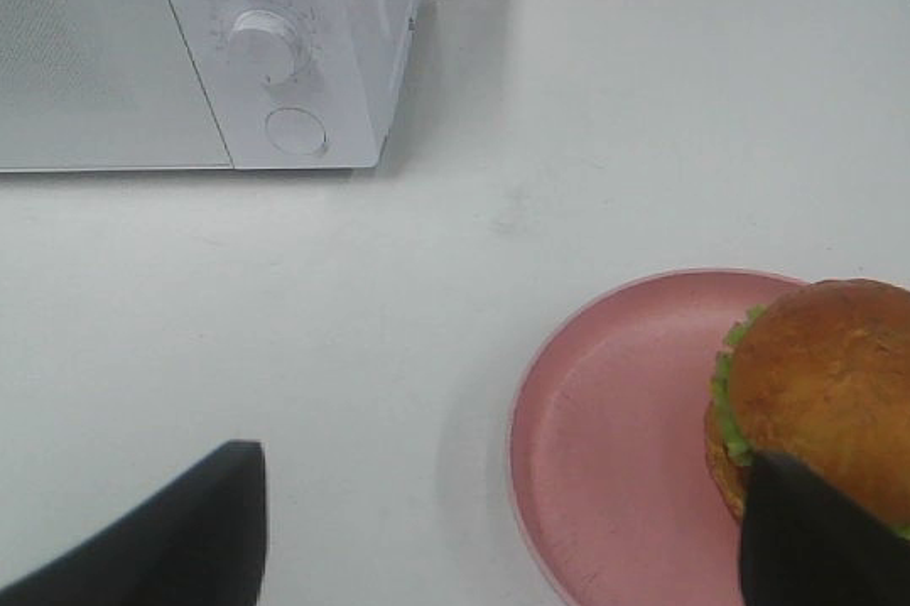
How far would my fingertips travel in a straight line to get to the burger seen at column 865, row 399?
0.211 m

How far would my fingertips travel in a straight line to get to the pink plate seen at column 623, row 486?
0.275 m

